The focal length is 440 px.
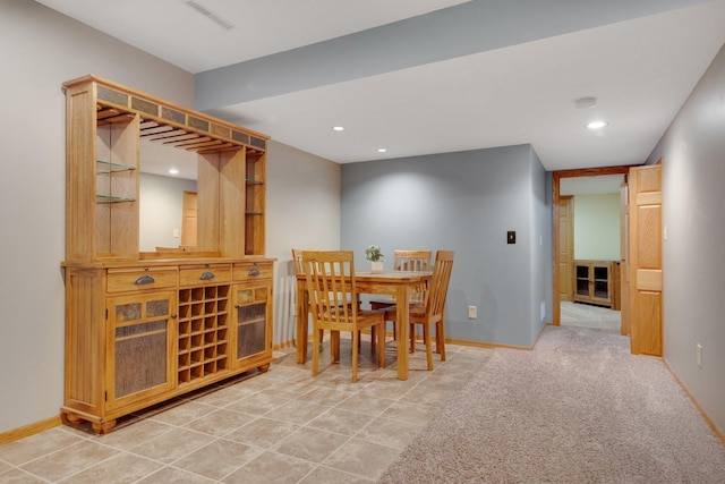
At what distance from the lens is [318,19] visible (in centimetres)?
265

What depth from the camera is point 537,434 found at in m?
2.38

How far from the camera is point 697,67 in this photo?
2.57 m

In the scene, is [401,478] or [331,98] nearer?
[401,478]

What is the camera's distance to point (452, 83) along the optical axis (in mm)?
2879

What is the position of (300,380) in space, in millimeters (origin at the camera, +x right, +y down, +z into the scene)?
(-478, 1069, 3377)

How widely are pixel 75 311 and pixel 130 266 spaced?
1.35 feet

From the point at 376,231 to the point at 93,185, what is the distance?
336 cm

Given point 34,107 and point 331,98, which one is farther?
point 331,98

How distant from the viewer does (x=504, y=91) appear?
299 centimetres

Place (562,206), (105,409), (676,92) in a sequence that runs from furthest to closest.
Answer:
(562,206)
(676,92)
(105,409)

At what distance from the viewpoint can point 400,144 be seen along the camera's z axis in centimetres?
456

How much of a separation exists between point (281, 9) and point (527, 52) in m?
1.41

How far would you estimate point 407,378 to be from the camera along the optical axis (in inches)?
133

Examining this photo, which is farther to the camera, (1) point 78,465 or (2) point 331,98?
(2) point 331,98

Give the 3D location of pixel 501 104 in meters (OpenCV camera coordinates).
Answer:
(1.04, -1.03, 3.27)

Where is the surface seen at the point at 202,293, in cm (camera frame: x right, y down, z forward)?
(-111, 35, 303)

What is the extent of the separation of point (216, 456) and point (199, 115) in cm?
221

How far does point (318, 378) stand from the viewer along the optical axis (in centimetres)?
343

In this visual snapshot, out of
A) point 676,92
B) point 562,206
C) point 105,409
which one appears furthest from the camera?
point 562,206

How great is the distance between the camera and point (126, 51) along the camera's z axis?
2.93 metres

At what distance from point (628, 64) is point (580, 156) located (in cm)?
263

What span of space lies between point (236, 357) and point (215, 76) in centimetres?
216
